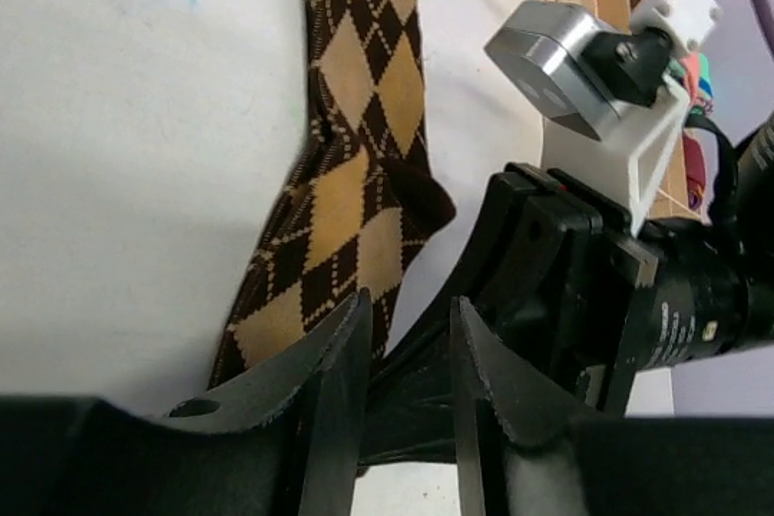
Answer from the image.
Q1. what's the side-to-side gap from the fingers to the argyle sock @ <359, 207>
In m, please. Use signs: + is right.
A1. -0.025

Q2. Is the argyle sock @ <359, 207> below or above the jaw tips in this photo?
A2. above

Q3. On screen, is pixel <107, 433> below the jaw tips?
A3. yes

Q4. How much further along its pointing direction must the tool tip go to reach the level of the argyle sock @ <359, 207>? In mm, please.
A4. 77

